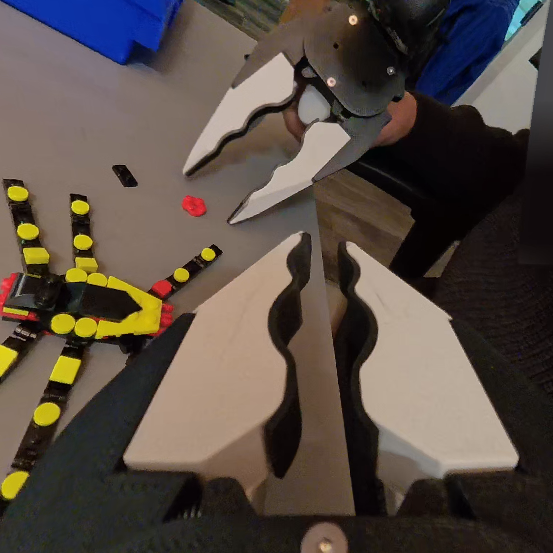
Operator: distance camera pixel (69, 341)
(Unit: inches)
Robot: 7.1 in
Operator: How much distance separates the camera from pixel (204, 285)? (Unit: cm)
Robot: 24.5 cm
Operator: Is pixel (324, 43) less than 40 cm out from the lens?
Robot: Yes
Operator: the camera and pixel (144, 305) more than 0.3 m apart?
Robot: No
